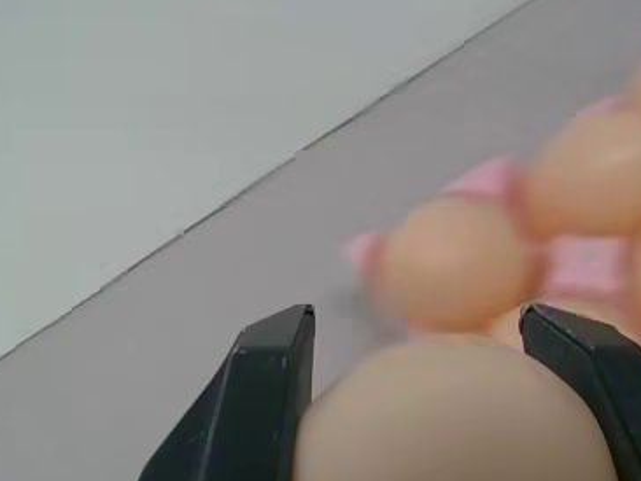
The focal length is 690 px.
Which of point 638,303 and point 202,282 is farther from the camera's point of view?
point 202,282

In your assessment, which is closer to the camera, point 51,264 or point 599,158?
point 599,158

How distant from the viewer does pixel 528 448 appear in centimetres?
6.7

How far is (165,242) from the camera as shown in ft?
0.752

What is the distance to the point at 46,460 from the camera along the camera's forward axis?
0.583 feet

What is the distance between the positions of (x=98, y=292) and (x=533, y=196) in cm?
13.4

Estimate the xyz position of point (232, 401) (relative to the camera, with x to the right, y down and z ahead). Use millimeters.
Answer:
(-10, 18, 74)

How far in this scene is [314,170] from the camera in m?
0.244

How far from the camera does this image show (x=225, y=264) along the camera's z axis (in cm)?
21.8

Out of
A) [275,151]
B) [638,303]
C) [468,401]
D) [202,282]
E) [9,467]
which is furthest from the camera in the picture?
[275,151]

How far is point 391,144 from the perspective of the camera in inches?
9.81

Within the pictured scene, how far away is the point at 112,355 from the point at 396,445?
148 mm

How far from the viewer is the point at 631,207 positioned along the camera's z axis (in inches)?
6.56

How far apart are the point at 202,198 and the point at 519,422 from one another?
18.6cm

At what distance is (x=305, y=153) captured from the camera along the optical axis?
25.2 cm

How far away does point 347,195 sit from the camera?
0.233 m

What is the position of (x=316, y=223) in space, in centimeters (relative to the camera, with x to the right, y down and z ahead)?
(-0.1, -0.5, 22.6)

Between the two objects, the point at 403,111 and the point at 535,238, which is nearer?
the point at 535,238

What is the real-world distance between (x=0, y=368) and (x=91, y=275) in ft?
0.129

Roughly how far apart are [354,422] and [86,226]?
19.0 cm

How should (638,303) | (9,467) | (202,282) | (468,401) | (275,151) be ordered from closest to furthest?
(468,401) → (638,303) → (9,467) → (202,282) → (275,151)

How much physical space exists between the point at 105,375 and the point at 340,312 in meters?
0.069

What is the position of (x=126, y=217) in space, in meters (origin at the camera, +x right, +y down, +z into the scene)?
(-0.066, -0.007, 0.240)
